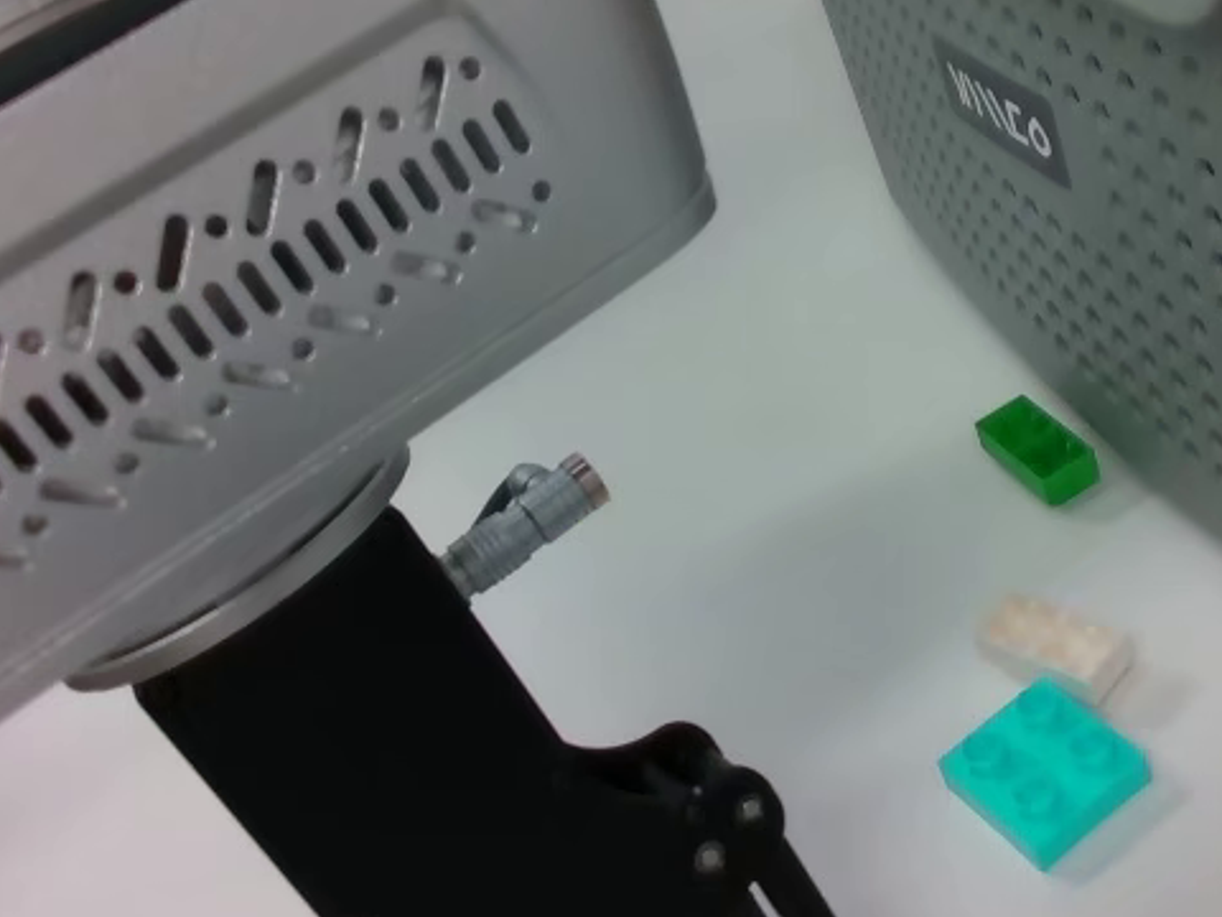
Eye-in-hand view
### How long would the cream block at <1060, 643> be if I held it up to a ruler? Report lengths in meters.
approximately 0.035 m

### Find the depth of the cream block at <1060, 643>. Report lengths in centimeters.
approximately 34.7 cm

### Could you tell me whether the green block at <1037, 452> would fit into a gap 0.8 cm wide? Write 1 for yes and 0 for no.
0

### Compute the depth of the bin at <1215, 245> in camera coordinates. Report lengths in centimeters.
approximately 27.6 cm

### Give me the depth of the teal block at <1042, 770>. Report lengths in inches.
approximately 12.7 in

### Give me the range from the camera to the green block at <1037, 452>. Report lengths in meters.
approximately 0.389 m

